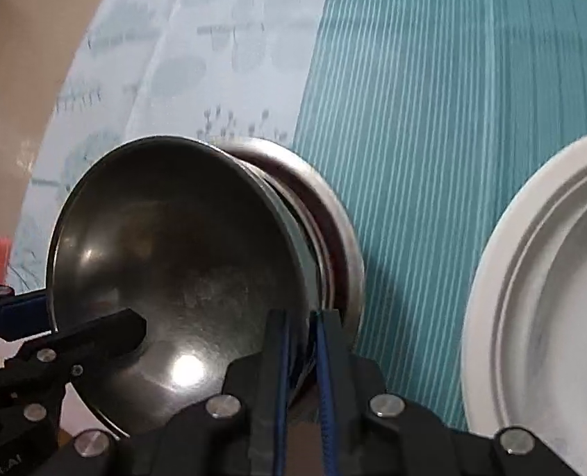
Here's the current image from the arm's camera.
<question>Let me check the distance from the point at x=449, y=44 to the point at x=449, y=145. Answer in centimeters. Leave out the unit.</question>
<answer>7.0</answer>
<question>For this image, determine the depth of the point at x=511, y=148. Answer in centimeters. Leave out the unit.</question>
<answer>21.1</answer>
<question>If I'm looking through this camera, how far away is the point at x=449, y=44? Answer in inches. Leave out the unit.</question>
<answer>9.2</answer>
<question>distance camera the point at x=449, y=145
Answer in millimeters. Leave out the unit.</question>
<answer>223</answer>
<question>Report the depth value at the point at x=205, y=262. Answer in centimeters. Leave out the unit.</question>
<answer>16.1</answer>
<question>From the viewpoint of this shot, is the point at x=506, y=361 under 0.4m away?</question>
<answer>yes</answer>
